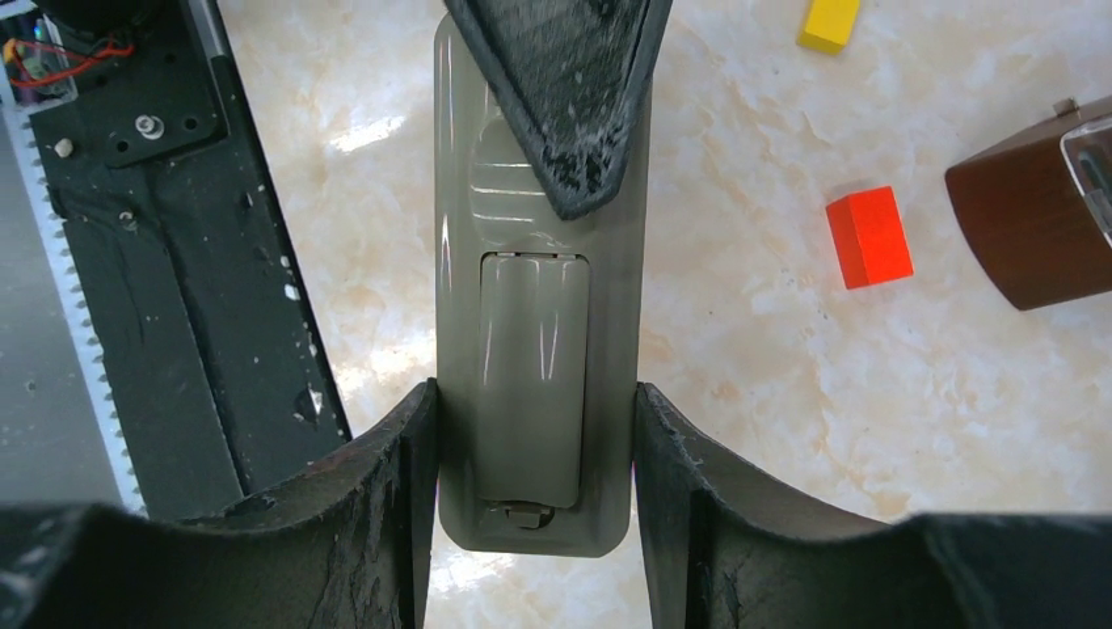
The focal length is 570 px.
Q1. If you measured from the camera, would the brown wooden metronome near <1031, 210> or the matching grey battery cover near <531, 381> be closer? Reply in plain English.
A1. Depth-wise, of the brown wooden metronome near <1031, 210> and the matching grey battery cover near <531, 381>, the nearer is the matching grey battery cover.

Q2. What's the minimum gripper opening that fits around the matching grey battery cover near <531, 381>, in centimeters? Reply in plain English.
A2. The real width of the matching grey battery cover near <531, 381> is roughly 2.3 cm.

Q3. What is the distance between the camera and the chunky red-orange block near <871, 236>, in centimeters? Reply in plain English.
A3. Relative to the camera, the chunky red-orange block near <871, 236> sits at a depth of 29.9 cm.

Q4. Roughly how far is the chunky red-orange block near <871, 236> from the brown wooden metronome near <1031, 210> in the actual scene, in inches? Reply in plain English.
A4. A string stretched from the chunky red-orange block near <871, 236> to the brown wooden metronome near <1031, 210> would measure 3.0 in.

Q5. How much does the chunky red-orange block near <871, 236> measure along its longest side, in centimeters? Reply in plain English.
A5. Judging from the image, the chunky red-orange block near <871, 236> is about 5.0 cm long.

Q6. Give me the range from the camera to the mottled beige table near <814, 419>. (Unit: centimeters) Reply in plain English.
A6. From the lens, the mottled beige table near <814, 419> is about 32.1 cm away.

